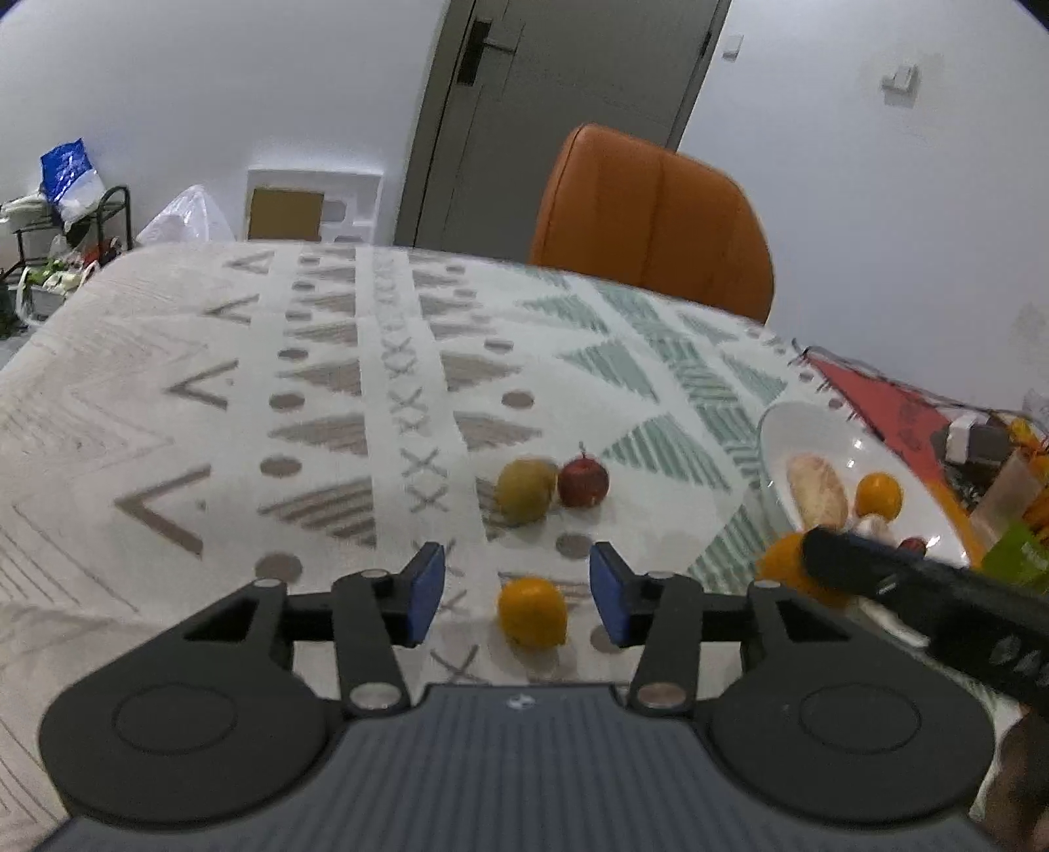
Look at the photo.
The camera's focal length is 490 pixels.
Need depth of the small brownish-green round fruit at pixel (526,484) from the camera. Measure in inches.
about 8.2 in
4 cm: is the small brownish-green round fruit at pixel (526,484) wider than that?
no
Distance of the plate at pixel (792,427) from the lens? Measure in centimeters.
about 30.0 cm
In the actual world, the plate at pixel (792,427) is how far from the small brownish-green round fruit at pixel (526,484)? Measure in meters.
about 0.209 m
